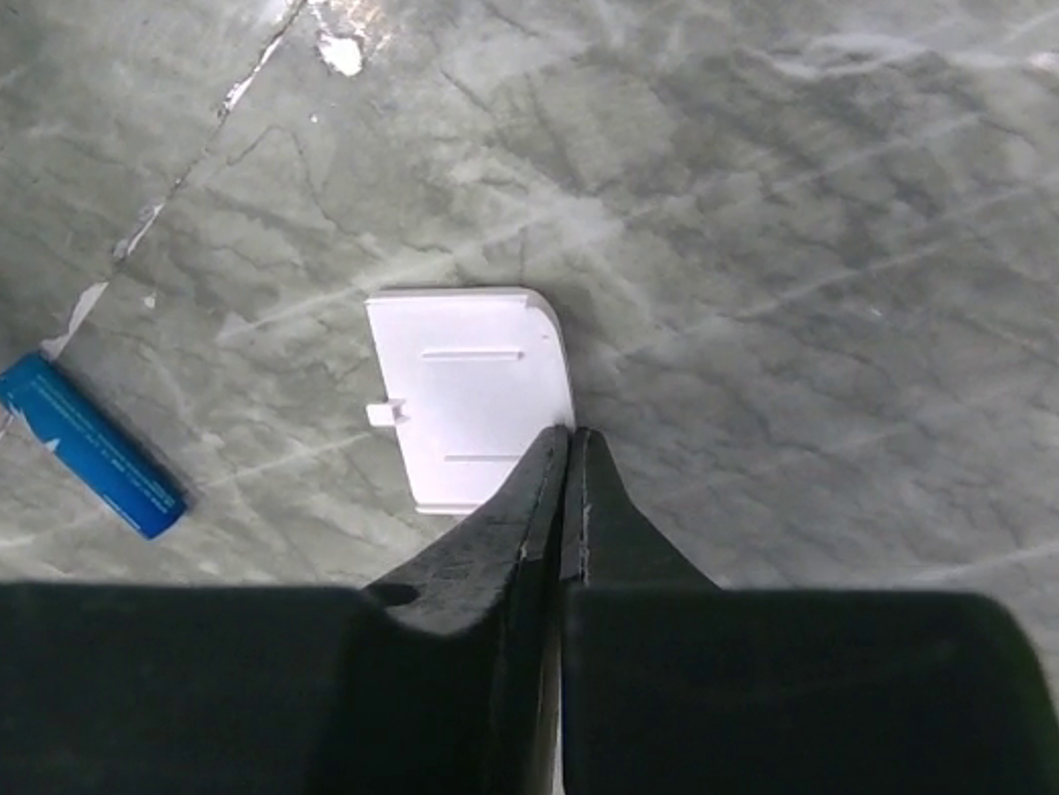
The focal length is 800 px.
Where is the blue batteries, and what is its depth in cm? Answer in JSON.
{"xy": [88, 448], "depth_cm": 15.4}
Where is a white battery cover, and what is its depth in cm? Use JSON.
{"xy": [466, 395], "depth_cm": 14.7}
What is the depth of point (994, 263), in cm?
13.3
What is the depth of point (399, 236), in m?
0.14
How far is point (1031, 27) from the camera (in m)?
0.11
